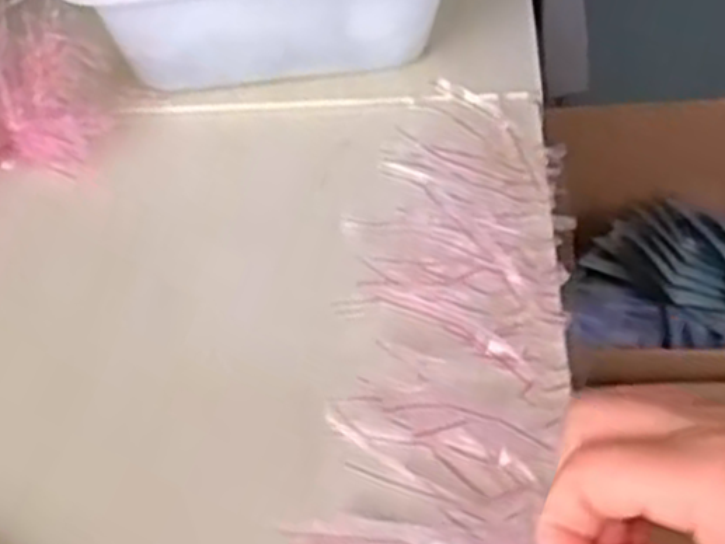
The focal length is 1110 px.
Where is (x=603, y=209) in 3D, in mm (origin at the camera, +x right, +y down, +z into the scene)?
(316, -82, 1464)

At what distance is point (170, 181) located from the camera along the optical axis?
604mm

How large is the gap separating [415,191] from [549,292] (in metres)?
0.097

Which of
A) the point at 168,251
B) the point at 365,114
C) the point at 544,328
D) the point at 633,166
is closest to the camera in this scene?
the point at 544,328

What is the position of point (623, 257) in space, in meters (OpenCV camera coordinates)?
(0.313, -0.018, 1.343)

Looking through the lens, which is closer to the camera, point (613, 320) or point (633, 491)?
point (633, 491)

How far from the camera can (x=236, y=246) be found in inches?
22.42

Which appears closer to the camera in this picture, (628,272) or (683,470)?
(683,470)

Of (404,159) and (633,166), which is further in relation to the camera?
(633,166)

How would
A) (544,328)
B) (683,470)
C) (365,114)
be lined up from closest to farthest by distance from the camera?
(683,470), (544,328), (365,114)

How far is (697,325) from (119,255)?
2.783 feet

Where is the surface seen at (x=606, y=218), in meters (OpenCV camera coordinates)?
(0.316, -0.070, 1.450)

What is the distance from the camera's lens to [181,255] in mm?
560

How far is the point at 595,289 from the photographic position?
1329mm

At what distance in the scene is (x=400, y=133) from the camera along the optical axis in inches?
23.91

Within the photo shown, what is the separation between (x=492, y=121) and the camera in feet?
1.994

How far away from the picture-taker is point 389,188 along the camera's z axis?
0.559 m

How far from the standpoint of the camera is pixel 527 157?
22.88 inches

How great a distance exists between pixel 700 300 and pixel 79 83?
841 mm

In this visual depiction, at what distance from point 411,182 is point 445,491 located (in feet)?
0.649

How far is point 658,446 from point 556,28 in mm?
1588

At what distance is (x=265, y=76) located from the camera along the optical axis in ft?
2.184

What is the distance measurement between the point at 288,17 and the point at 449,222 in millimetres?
182
